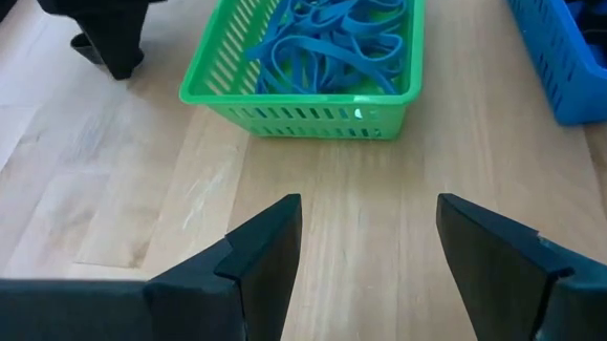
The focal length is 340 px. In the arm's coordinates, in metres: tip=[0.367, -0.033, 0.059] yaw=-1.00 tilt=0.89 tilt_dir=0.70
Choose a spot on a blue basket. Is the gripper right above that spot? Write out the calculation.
Blue basket: pixel (594, 93)
Going straight down, the gripper lands at: (380, 262)
Gap right in the picture: about 0.093 m
Gap up in the picture: about 0.053 m
Picture right, in the arm's axes = (cos(yaw), sin(yaw)) = (cos(-1.00), sin(-1.00)) = (0.540, -0.841)
Picture up, in the arm's axes = (-sin(yaw), cos(yaw)) = (0.841, 0.540)
Move = gap right * picture right + gap up * picture up = 0.093 * (0.540, -0.841) + 0.053 * (0.841, 0.540) = (0.095, -0.050) m
New position = tip + move = (0.367, -0.033) + (0.095, -0.050) = (0.462, -0.083) m
Distance to move = sqrt(0.095^2 + (-0.050)^2) = 0.107 m
Lined up (within 0.02 m)? 0.107 >= 0.02, so no
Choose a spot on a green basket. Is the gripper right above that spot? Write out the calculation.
Green basket: pixel (358, 114)
Going straight down, the gripper lands at: (380, 262)
Gap right in the picture: about -0.005 m
Gap up in the picture: about 0.059 m
Picture right, in the arm's axes = (cos(yaw), sin(yaw)) = (cos(-1.00), sin(-1.00)) = (0.540, -0.841)
Picture up, in the arm's axes = (-sin(yaw), cos(yaw)) = (0.841, 0.540)
Move = gap right * picture right + gap up * picture up = -0.005 * (0.540, -0.841) + 0.059 * (0.841, 0.540) = (0.047, 0.036) m
New position = tip + move = (0.367, -0.033) + (0.047, 0.036) = (0.414, 0.003) m
Distance to move = sqrt(0.047^2 + 0.036^2) = 0.059 m
Lined up (within 0.02 m)? 0.059 >= 0.02, so no
